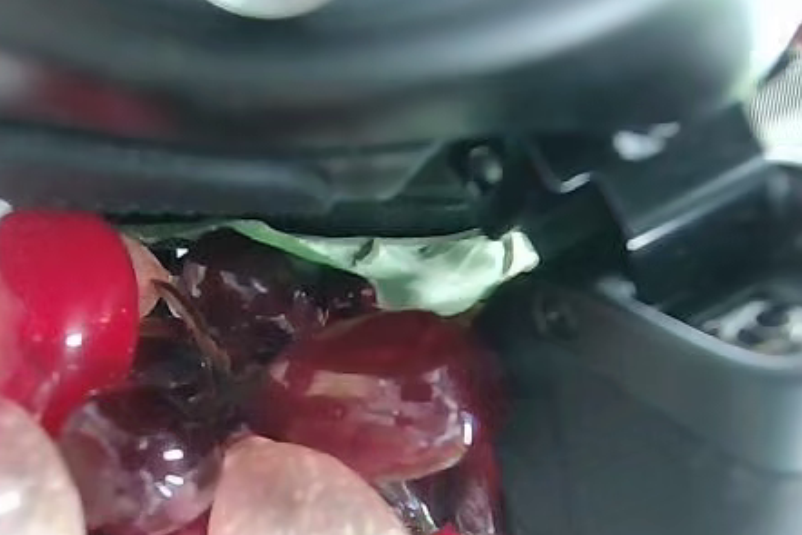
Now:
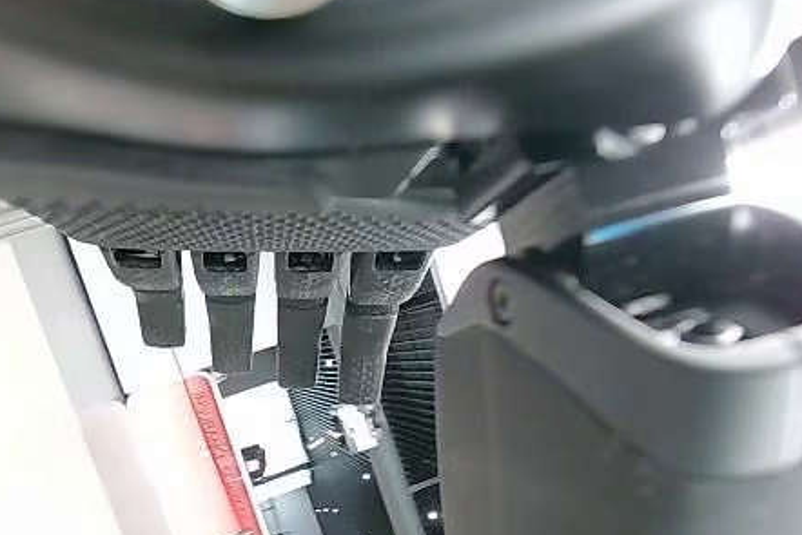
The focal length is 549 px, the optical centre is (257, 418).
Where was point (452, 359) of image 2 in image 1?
moved
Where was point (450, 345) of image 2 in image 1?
moved
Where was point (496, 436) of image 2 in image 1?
moved
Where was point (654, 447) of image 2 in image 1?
on the gripper
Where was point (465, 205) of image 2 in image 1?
on the gripper
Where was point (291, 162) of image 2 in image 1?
on the gripper
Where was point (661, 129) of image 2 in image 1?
on the gripper
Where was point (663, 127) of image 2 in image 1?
on the gripper
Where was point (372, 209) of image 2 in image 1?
on the gripper
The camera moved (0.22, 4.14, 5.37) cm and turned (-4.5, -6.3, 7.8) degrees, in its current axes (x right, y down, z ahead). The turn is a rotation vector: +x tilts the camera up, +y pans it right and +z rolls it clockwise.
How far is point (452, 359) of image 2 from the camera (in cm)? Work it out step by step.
In image 1: it moved, so can't triangulate
Depth by eye ≈ 7.6 cm
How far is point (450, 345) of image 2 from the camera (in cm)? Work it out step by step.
In image 1: it moved, so can't triangulate
Depth by eye ≈ 7.6 cm
